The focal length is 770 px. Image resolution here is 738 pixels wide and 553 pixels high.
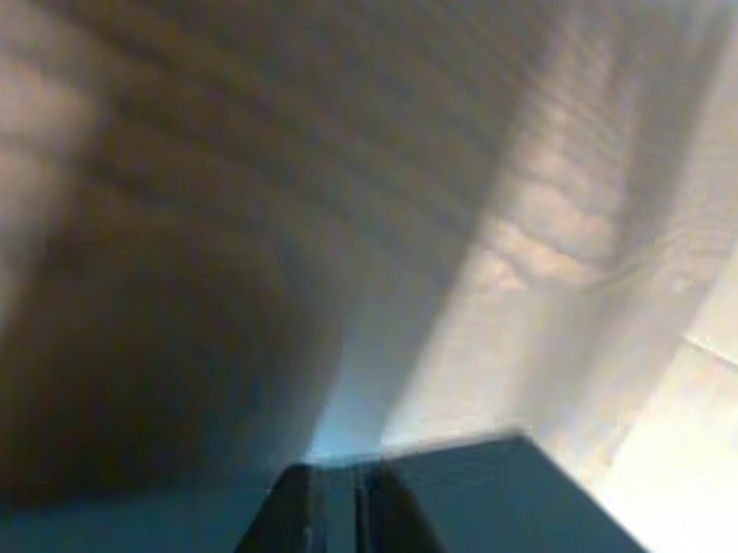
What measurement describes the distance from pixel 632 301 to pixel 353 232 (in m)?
0.415

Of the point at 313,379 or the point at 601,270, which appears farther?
the point at 601,270

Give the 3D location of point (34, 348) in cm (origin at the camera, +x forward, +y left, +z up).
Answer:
(15.9, 7.0, -1.5)

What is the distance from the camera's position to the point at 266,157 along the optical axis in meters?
0.186

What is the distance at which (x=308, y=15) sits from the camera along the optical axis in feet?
0.567

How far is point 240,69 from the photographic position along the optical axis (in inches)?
6.49

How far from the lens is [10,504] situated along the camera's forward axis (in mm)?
176

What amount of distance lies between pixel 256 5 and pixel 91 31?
0.130 ft

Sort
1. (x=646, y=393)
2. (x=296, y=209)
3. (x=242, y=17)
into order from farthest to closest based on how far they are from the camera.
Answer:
(x=646, y=393) > (x=296, y=209) > (x=242, y=17)

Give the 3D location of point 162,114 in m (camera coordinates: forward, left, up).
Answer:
(0.154, 0.042, 0.033)

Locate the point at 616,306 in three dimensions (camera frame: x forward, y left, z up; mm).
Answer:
(559, -177, -21)

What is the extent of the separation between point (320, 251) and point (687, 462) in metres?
0.876

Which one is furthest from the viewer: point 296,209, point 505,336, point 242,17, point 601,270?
point 601,270

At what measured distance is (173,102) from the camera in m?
0.155

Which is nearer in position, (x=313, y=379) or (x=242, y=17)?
(x=242, y=17)

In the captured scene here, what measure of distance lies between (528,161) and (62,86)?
21.4 cm

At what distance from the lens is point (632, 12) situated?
32.1 centimetres

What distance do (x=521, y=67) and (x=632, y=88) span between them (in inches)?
4.89

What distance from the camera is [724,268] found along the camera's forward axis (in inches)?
35.91

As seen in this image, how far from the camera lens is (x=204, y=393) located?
21.5 centimetres

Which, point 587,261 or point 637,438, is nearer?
point 587,261

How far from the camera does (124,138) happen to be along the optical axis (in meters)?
0.150

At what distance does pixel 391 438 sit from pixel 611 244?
0.209 metres
